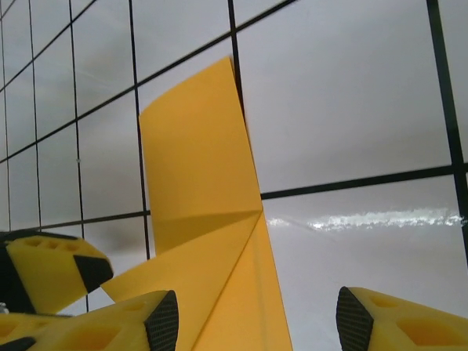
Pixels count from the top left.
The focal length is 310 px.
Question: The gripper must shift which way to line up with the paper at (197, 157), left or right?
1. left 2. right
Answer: 1

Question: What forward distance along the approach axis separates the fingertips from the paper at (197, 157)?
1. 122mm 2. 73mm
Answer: 1

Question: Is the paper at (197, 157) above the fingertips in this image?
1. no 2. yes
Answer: 2

